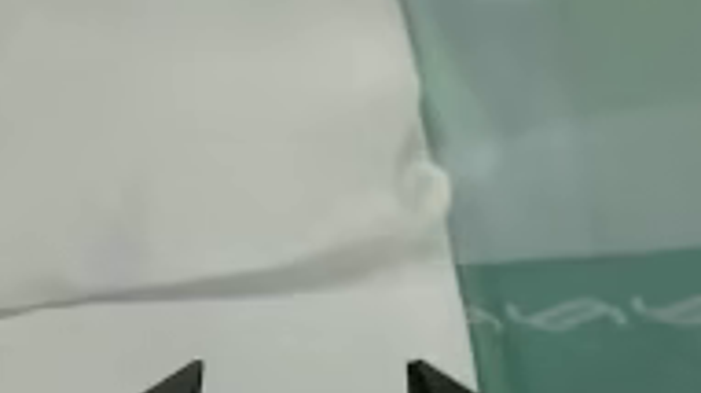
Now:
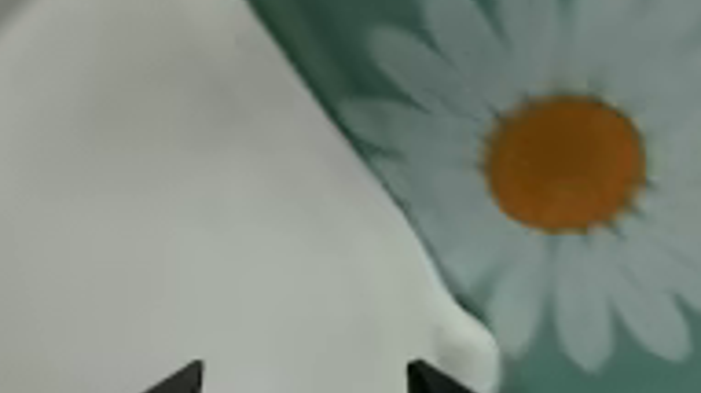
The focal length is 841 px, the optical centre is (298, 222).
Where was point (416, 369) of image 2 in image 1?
on the gripper
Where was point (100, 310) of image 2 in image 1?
out of view
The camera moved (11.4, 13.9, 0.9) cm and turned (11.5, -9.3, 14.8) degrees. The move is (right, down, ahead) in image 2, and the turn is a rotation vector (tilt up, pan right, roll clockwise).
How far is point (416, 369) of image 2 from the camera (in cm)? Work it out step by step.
Same point in image 1: it moves with the camera, so can't triangulate
Depth ~ 19.1 cm
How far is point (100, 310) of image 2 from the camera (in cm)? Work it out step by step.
Same point in image 1: out of view, so can't triangulate
Depth ~ 35.0 cm
